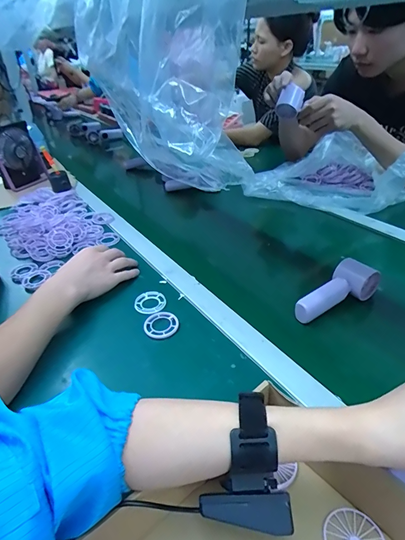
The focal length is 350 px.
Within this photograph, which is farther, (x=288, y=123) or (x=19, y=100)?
(x=19, y=100)

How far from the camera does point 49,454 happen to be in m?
0.236

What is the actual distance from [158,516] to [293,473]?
0.137 meters

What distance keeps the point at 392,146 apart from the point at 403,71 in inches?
8.26

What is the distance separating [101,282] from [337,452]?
45.4 cm

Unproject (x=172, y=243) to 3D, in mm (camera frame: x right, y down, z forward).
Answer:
(-134, -117, 1588)

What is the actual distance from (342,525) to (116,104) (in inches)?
22.25

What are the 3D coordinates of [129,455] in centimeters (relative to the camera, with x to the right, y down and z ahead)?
(-5.4, 13.8, 26.2)

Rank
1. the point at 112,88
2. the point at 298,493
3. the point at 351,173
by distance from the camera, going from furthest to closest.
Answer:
the point at 351,173 → the point at 112,88 → the point at 298,493

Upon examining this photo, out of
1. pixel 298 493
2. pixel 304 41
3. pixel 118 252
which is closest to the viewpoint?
pixel 298 493

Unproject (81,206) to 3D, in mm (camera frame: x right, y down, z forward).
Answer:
(-330, -174, 966)

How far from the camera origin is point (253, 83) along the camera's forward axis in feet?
4.819

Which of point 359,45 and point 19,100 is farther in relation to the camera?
point 19,100

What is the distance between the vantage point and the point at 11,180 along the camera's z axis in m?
1.097

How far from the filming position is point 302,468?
35.8 centimetres

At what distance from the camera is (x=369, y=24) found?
753 mm

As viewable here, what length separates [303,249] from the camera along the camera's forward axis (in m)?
1.090

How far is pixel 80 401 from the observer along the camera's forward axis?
26.5cm

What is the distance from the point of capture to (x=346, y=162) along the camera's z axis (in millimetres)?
1049

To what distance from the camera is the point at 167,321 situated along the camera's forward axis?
21.89 inches

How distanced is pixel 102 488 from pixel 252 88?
5.140ft

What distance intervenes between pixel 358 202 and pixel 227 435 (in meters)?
0.717

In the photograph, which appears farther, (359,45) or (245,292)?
(245,292)
